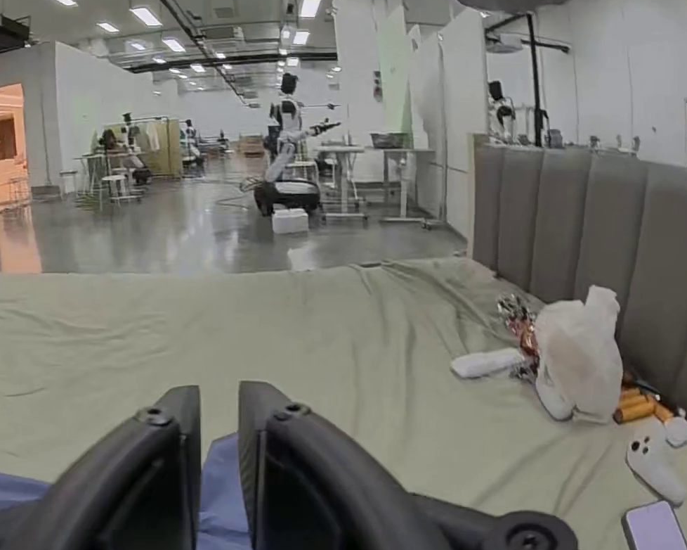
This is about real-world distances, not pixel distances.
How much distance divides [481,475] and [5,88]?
838.7 centimetres

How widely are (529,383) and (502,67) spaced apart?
30.628 feet

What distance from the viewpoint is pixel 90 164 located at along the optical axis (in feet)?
18.075

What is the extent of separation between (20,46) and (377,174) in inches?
267.87

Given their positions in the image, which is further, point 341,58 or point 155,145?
point 155,145

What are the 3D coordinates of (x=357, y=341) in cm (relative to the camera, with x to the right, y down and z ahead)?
(3.1, 12.9, 78.6)

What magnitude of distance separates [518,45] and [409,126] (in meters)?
6.841

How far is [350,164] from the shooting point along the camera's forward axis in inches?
174.13

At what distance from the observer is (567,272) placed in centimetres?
82.2

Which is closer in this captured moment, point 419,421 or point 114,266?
point 419,421

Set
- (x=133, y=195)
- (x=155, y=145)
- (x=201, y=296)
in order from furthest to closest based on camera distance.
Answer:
(x=155, y=145)
(x=133, y=195)
(x=201, y=296)

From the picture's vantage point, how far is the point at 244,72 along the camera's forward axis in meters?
6.603

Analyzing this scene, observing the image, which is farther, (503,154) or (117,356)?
(503,154)

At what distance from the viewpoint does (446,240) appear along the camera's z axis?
10.924 feet

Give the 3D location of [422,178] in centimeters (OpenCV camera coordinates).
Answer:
(87.8, -99.8, 422.0)

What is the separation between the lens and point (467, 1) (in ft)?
3.496

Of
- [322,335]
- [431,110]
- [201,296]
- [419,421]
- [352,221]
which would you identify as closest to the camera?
[419,421]

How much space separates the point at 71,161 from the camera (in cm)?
564.0

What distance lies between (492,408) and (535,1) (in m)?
1.147

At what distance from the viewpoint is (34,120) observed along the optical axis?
513.2 centimetres

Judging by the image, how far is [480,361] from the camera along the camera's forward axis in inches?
27.00

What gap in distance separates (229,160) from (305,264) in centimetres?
477.4

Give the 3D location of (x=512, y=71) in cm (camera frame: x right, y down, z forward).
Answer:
(412.6, -430.1, 798.7)
